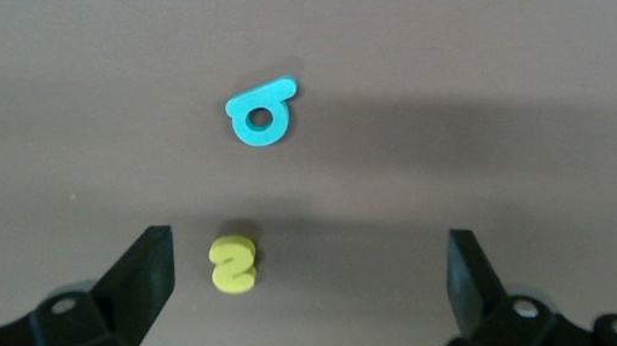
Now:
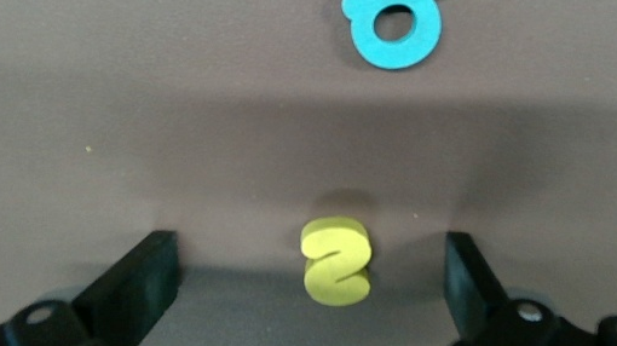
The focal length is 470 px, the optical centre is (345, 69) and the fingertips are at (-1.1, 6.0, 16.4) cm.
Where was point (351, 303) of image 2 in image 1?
[247, 290]
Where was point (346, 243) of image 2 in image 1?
[237, 253]
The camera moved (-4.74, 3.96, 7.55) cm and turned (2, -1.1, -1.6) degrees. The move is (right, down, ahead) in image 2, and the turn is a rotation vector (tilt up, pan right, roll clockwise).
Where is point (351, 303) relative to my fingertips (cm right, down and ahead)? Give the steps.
Same point in image 1: (247, 290)
Lens distortion: small
With the camera's turn undone = (247, 290) rotated by (-2, 1.1, 1.6) degrees = (248, 307)
Shift in x = 248 - 351 = -103 px
Pixels from centre = 248 - 345 = -97 px
Depth = (focal length * move right - pixels from centre * move ahead) / shift = (470 * (-4.74) - (-97) * 7.55) / (-103) = (-2227.8 - (-732.35)) / (-103) = -1495.45 / (-103) = 14.5 cm
Right of the camera = (x - centre x) * depth / focal length = (351 - 345) * 14.5 / 470 = 0.2 cm
Down from the camera = (y - centre y) * depth / focal length = (303 - 69) * 14.5 / 470 = 7.2 cm
Offset = (right, down, depth) - fingertips = (0.2, 7.2, 14.5) - (-1.1, 6.0, 16.4) = (1.3, 1.2, -1.9) cm
Between the fingers? maybe
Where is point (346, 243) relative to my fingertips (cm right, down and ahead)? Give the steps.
Same point in image 1: (237, 253)
Lens distortion: small
With the camera's turn undone = (237, 253) rotated by (-2, 1.1, 1.6) degrees = (240, 268)
Shift in x = 240 - 346 = -106 px
Pixels from centre = 240 - 345 = -105 px
Depth = (focal length * move right - pixels from centre * move ahead) / shift = (470 * (-4.74) - (-105) * 7.55) / (-106) = (-2227.8 - (-792.75)) / (-106) = -1435.05 / (-106) = 13.5 cm
Right of the camera = (x - centre x) * depth / focal length = (346 - 345) * 13.5 / 470 = 0.0 cm
Down from the camera = (y - centre y) * depth / focal length = (243 - 69) * 13.5 / 470 = 5.0 cm
Offset = (right, down, depth) - fingertips = (0.0, 5.0, 13.5) - (-1.1, 6.0, 16.4) = (1.1, -1.0, -2.9) cm
Between the fingers? maybe
